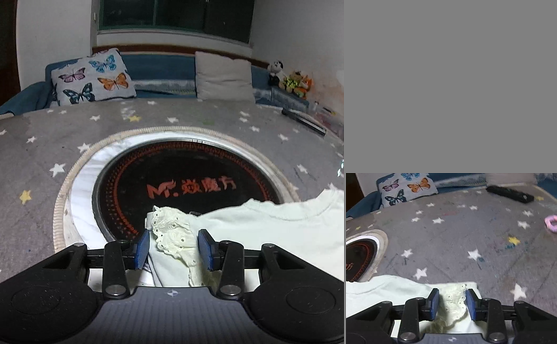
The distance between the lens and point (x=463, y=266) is 22.6cm.
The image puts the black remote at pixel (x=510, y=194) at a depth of 37.5cm.
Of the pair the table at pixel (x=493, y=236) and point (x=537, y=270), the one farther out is the table at pixel (x=493, y=236).
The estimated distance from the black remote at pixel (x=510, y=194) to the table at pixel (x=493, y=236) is 20.0cm.
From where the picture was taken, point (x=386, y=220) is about 44.2cm away.
